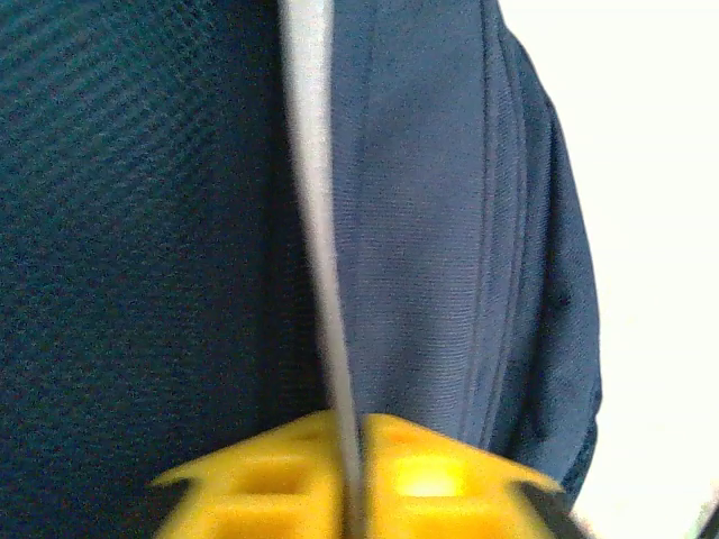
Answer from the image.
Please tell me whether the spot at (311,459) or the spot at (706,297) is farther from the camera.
the spot at (706,297)
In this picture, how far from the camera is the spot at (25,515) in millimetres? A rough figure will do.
63 mm
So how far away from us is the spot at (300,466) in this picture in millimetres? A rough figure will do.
71 mm
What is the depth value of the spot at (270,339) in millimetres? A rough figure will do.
87 mm
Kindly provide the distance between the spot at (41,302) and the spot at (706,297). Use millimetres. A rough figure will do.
457 mm
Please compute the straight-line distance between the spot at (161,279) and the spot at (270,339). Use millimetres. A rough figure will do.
25 mm
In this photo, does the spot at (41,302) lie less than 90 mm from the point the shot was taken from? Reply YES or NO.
YES
